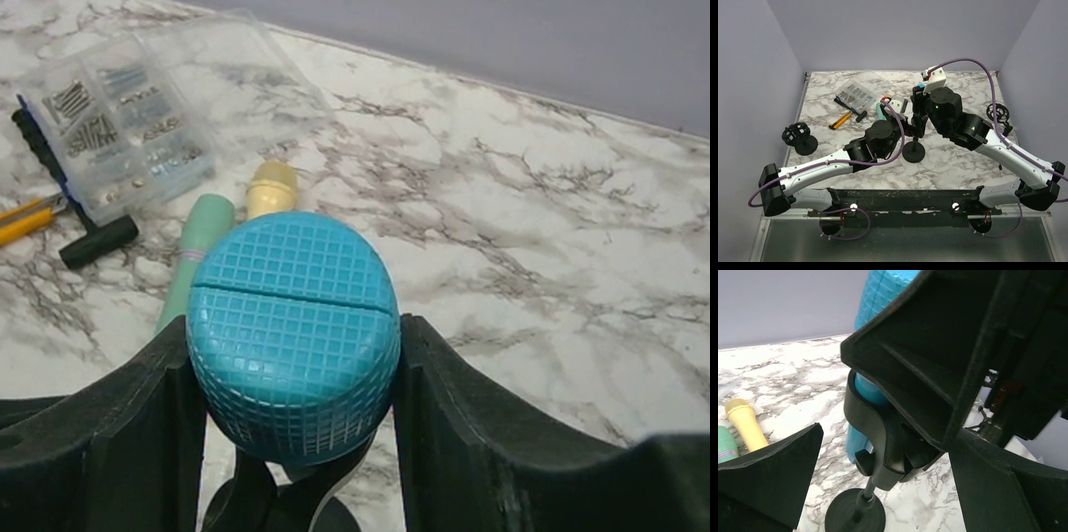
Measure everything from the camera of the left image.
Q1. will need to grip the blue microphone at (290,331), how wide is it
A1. 4 centimeters

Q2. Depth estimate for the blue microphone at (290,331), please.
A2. 11 centimeters

